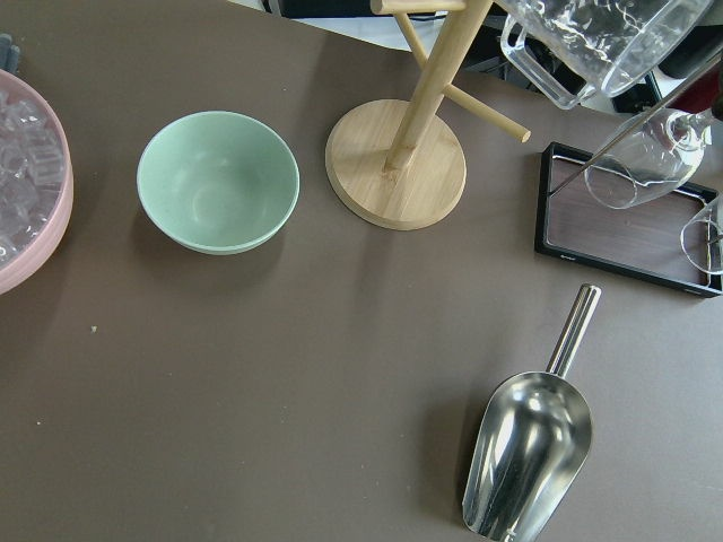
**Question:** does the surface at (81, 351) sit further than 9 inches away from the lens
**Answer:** yep

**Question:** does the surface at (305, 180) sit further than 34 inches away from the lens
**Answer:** nope

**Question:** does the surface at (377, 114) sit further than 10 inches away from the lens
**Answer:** yep

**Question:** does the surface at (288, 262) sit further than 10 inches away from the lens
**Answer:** yep

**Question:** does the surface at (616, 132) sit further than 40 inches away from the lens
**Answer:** nope

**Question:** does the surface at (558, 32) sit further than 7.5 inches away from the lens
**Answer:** yep

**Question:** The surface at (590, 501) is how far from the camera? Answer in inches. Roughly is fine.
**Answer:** 19

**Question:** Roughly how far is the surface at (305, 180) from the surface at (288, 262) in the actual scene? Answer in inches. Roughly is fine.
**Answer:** 4

